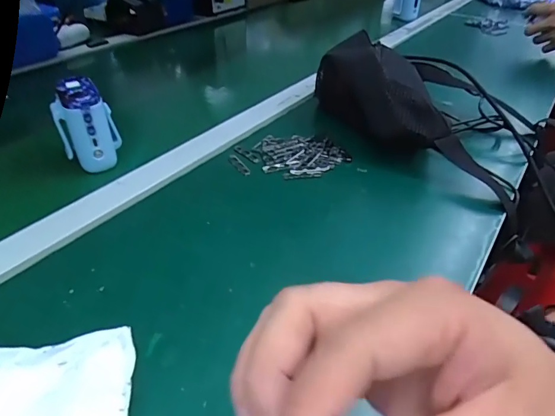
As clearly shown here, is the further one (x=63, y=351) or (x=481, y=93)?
(x=481, y=93)

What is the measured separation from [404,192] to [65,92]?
1.199ft

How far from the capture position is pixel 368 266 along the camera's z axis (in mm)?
359

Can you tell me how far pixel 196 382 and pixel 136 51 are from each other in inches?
32.40

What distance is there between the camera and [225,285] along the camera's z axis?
0.319m

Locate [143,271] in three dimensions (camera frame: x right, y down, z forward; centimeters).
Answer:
(-10.9, 5.1, 33.4)

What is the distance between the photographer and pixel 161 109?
1091 millimetres

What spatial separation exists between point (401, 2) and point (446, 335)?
3.470ft

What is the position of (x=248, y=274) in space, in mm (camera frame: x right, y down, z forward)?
(-23, 53, 330)

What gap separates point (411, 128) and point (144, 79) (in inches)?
29.80

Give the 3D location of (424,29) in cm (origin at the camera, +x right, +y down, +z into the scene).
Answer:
(33.0, -39.9, 92.2)

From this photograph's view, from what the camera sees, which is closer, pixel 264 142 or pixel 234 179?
pixel 234 179

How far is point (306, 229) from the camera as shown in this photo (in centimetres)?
38.0

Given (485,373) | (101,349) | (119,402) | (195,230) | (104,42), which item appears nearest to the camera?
(485,373)

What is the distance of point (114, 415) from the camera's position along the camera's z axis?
22.2 centimetres

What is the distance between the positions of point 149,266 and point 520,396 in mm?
280

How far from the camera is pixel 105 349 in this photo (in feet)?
0.859

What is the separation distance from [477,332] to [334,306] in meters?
0.045

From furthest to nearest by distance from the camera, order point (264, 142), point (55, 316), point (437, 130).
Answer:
point (264, 142) > point (437, 130) > point (55, 316)

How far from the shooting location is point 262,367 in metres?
0.129

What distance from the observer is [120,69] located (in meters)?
0.956

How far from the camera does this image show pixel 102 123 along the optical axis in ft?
1.409

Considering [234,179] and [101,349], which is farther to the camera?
[234,179]
